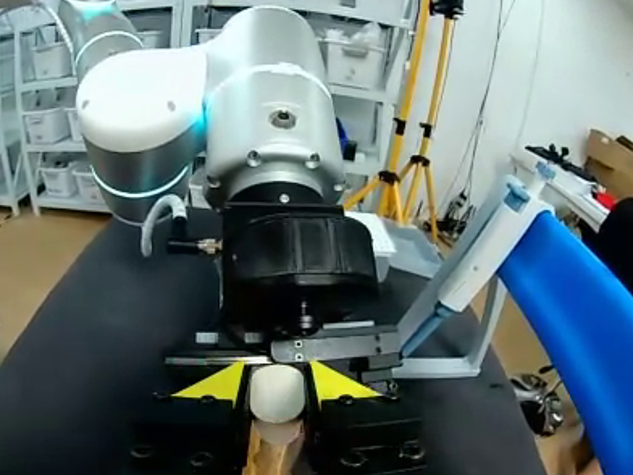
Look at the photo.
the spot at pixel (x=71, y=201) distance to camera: 1.84 metres
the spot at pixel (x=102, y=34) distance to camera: 0.31 metres
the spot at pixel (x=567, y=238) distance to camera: 0.20 metres
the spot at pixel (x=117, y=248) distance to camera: 0.53 metres
